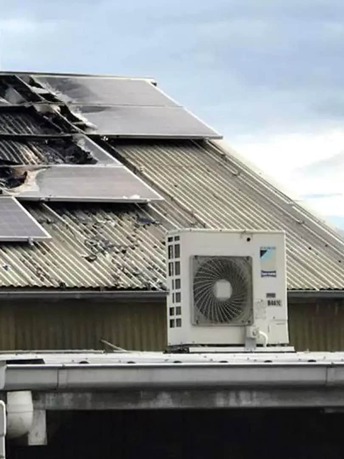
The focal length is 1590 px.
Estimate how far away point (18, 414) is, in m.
12.156
